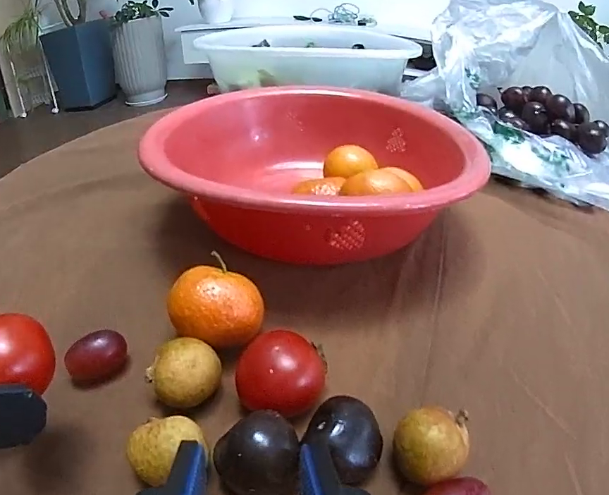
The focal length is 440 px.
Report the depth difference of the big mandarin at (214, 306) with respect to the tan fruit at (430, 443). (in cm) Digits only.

4.2

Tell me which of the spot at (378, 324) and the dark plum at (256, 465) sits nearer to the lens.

dark plum at (256, 465)

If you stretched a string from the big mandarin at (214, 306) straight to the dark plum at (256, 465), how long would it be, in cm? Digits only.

6.7

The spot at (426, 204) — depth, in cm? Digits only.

17.4

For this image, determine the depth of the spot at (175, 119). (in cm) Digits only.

26.4

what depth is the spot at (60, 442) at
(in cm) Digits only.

13.5

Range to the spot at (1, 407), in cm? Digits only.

8.9

